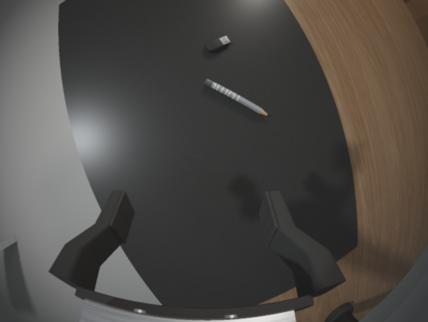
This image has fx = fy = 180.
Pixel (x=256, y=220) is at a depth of 243 mm.
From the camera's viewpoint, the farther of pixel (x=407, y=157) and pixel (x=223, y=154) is pixel (x=407, y=157).
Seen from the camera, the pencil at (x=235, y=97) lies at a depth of 218 mm.
